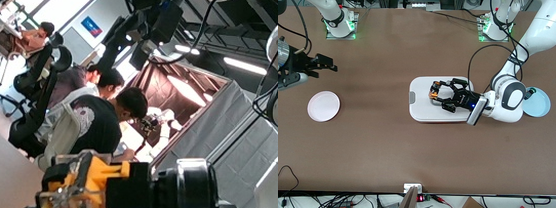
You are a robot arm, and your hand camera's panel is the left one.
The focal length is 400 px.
How far back from the lens is the spot at (259, 202)?
Answer:
78.3 centimetres
For this image, determine the depth of the spot at (158, 27).
Answer:
60.6 centimetres
So how far away from us is the spot at (147, 7) in this picture?
Answer:
60.7 centimetres
What is the distance between the spot at (158, 27) and the spot at (154, 0), measured point to point?
Answer:
4.1 centimetres
